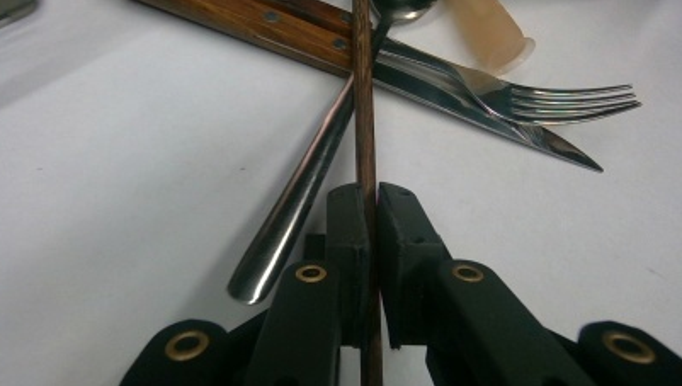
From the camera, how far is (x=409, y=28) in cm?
16.6

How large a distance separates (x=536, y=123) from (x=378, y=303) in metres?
0.110

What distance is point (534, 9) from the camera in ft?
0.630

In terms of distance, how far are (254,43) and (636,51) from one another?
19.5 cm

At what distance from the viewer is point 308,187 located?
96 mm

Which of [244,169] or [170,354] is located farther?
[244,169]

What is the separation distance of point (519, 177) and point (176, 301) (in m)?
0.129

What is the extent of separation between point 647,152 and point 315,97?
148 mm

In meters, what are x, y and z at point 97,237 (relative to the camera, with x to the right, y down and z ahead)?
(-0.071, 0.013, 0.106)

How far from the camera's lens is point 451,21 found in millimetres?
170

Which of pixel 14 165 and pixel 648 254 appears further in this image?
pixel 648 254

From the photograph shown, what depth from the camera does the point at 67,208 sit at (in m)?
0.108

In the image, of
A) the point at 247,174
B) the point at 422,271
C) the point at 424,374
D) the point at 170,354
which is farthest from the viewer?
the point at 247,174

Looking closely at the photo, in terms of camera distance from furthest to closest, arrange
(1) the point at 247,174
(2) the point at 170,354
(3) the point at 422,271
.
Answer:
(1) the point at 247,174, (3) the point at 422,271, (2) the point at 170,354

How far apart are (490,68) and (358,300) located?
0.416 ft

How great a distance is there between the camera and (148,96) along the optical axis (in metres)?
0.129

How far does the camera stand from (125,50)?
0.135 metres

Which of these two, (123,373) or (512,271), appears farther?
(512,271)

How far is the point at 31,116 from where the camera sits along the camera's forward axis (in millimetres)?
118

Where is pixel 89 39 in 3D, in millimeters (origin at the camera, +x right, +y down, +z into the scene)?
(-93, -57, 134)

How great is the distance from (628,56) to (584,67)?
0.032 meters

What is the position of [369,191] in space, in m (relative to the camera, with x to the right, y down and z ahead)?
(0.008, 0.000, 0.101)

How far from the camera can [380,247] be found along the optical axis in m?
0.092
